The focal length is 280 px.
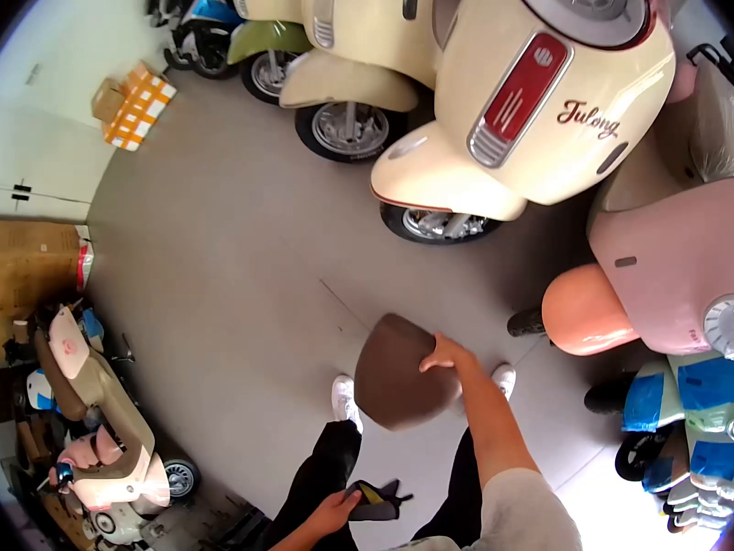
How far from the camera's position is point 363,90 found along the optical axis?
0.659m

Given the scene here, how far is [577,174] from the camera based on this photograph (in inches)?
15.64

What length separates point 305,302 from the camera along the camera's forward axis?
45.13 inches

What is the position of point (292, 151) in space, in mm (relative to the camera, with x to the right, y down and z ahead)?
(-339, -567, 1170)

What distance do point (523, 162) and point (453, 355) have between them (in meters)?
0.438

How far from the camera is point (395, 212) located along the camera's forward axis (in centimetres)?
81.0

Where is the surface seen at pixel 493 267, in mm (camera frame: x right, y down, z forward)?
(456, -31, 951)

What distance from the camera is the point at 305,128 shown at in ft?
2.909

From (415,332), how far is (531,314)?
338 mm

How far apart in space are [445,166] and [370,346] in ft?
1.662

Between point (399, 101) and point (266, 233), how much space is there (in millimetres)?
780

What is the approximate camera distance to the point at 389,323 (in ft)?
2.446

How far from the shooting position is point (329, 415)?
1.153 meters

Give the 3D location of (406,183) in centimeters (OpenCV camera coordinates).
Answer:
(9.0, -21.1, 62.0)

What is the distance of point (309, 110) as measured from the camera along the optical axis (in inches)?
32.53

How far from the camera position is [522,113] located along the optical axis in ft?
1.027
